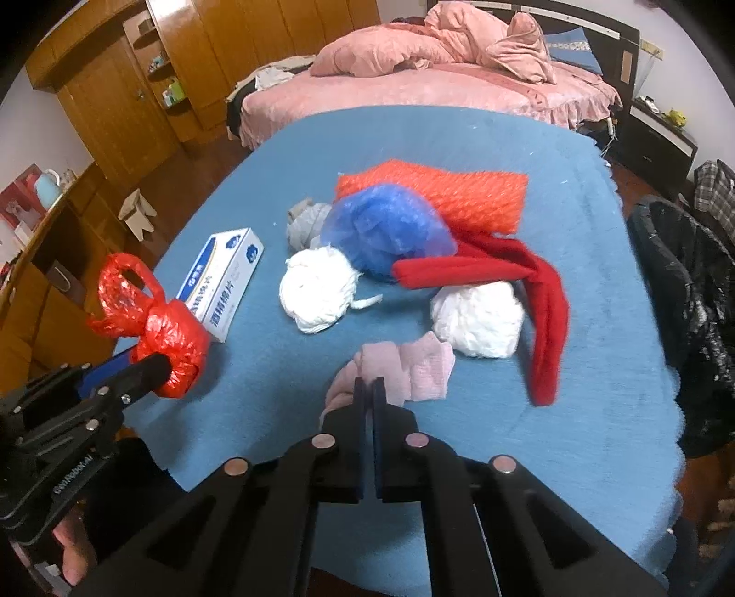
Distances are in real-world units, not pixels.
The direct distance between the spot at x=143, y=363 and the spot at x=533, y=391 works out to 22.6 centimeters.
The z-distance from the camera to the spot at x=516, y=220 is 15.4 centimeters.
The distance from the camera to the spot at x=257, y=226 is 28.6 centimeters.
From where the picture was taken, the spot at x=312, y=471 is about 6.5 centimeters away.
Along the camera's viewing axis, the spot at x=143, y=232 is 143.8 centimeters out.
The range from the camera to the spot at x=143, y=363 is 11.4 centimeters.
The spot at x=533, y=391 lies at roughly 14.8 centimeters from the camera.
